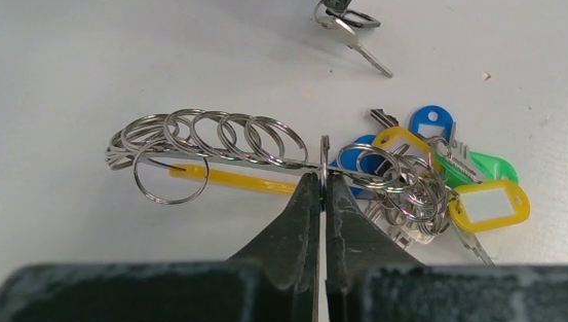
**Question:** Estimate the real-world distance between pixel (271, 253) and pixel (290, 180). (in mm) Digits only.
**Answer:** 158

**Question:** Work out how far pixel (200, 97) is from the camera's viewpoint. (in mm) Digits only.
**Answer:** 264

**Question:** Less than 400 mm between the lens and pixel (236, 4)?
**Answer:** Yes.

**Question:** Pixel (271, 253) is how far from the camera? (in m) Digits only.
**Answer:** 0.083

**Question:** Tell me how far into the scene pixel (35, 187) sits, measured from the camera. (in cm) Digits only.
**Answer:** 27.4

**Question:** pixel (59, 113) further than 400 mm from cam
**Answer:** No.

